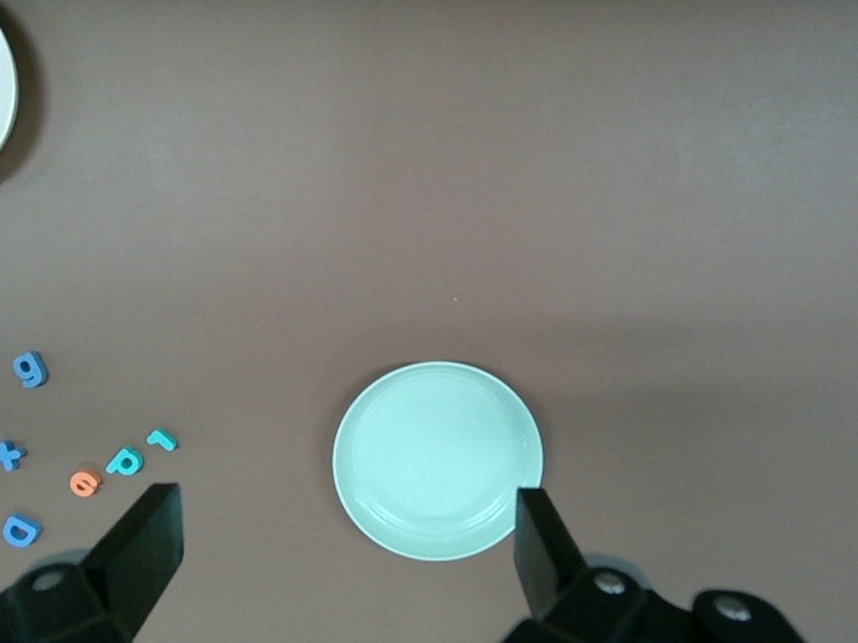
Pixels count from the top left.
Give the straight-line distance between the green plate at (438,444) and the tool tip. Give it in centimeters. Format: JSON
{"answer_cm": 40.5}

